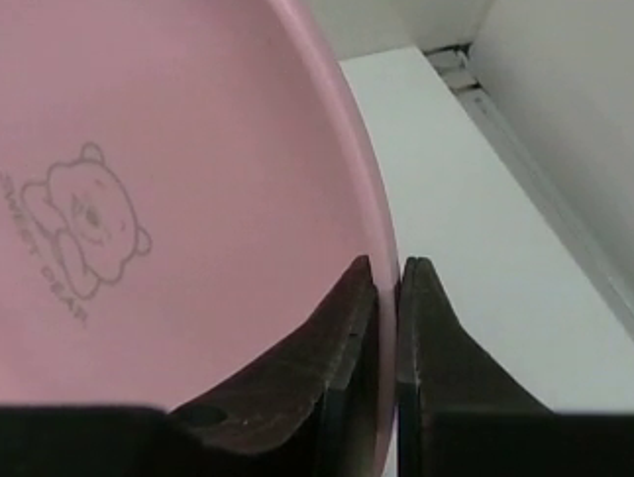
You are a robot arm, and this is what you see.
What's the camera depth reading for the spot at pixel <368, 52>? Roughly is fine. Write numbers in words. Seventy-six centimetres.
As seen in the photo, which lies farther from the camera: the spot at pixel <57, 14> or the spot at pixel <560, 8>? The spot at pixel <560, 8>.
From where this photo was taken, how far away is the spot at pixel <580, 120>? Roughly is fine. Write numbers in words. Seventy-two centimetres.
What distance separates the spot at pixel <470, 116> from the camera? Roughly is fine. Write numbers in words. Seventy-six centimetres.
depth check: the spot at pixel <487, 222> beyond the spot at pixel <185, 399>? Yes.
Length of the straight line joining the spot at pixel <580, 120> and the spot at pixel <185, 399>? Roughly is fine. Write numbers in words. Sixty-two centimetres.
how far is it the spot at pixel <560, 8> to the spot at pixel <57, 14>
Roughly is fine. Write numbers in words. Sixty-two centimetres.
